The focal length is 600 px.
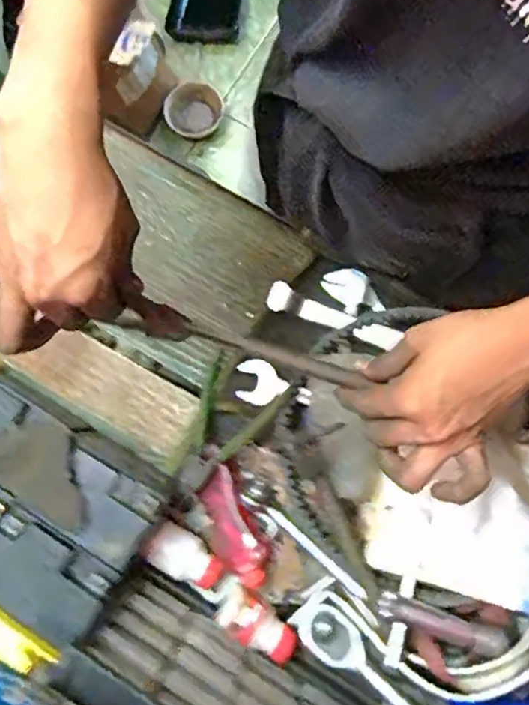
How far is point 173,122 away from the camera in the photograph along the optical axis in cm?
137.7

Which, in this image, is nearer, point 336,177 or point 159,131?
point 336,177

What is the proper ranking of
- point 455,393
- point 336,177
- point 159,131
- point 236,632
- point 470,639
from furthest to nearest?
point 159,131
point 236,632
point 470,639
point 336,177
point 455,393

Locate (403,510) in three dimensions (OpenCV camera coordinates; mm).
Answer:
(121, 132, 547)

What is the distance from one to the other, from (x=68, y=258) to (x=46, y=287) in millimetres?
23

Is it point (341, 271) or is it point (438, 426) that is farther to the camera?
point (341, 271)

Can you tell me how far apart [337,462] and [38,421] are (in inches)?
10.76

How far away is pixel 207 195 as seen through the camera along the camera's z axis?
2.193ft

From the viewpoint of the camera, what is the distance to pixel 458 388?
1.320ft

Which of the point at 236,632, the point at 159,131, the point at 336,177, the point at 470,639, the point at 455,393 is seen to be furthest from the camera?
the point at 159,131

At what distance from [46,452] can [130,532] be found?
101mm

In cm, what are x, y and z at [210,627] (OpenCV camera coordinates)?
(-4.6, 23.5, 58.1)

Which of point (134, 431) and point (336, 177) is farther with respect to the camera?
point (134, 431)

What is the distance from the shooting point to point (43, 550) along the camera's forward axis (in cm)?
54.5

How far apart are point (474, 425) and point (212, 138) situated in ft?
3.883

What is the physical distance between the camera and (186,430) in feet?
2.130

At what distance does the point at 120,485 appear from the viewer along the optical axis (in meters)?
0.549

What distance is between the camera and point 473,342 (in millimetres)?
400

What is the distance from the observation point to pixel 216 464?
0.592 meters

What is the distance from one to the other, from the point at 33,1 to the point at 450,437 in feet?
1.241

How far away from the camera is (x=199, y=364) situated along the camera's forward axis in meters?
0.647

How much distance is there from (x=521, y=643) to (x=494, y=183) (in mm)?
371

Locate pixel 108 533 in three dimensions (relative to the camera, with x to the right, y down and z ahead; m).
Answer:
(-0.130, 0.146, 0.542)
